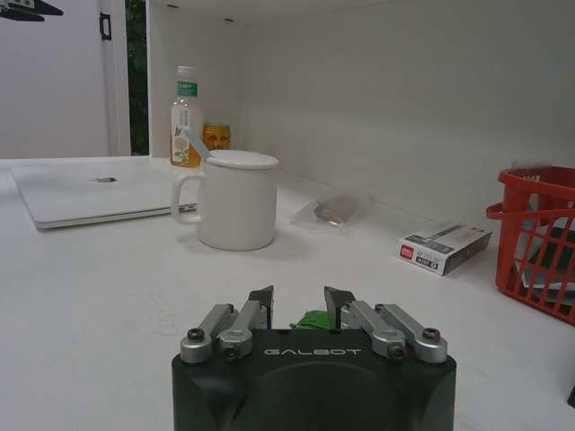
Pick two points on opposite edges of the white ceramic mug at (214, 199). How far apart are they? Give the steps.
Actual size: about 11.2 cm
Edges: (172, 197), (276, 202)
Size in the image = sqrt((276 - 172)^2 + (202 - 197)^2) = 104 px
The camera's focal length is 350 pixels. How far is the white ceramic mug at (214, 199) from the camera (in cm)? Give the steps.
Distance from the camera = focal length * actual size / size in the image = 350 * 11.2 / 104 = 37.7 cm
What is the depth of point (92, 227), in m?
0.41
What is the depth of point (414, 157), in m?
0.57
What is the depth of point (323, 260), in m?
0.38
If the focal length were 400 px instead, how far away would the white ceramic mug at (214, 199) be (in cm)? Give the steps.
Distance from the camera = focal length * actual size / size in the image = 400 * 11.2 / 104 = 43.1 cm
